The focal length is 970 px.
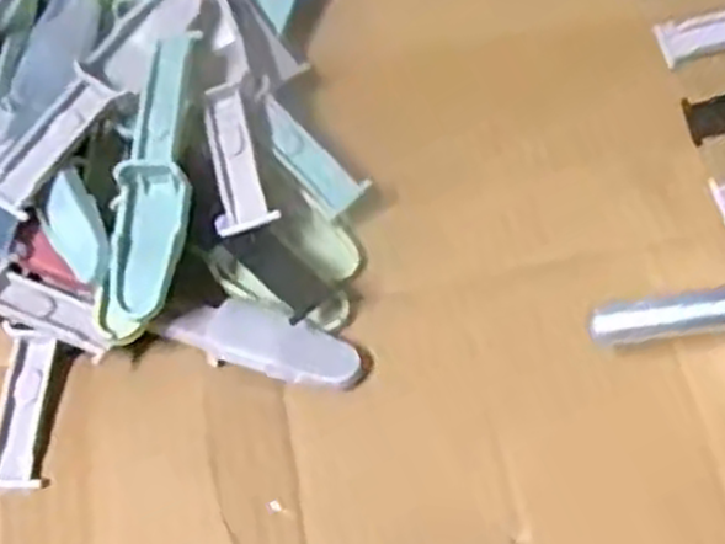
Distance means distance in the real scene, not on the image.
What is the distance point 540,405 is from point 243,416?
10.1 centimetres

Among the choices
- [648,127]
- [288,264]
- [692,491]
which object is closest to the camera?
[692,491]

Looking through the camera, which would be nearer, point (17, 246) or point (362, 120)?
point (17, 246)

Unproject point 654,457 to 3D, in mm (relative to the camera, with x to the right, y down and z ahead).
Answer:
(96, 61, 311)

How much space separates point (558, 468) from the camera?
310 mm

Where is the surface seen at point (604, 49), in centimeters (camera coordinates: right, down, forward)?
(9.8, -8.9, 39.5)

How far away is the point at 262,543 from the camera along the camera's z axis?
0.994 feet

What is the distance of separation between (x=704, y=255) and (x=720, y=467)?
7.9cm

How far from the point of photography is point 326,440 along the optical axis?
1.052 feet

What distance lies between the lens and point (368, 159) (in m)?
0.379

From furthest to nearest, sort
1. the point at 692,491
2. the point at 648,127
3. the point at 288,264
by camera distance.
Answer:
the point at 648,127
the point at 288,264
the point at 692,491

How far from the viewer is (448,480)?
31.2 centimetres

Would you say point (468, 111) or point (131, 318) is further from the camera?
point (468, 111)

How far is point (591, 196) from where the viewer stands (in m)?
0.363

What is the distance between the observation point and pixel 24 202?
1.095 feet

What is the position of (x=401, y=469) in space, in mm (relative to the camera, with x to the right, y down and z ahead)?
(13, 65, 315)

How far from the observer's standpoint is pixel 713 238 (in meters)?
0.348

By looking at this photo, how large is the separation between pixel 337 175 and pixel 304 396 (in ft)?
0.270

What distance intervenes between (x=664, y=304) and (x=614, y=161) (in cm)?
8.8

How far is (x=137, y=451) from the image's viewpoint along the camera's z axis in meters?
0.321

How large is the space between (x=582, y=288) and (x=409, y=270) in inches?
2.47

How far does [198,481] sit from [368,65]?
0.185 meters

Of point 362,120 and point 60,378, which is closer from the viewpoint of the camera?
point 60,378
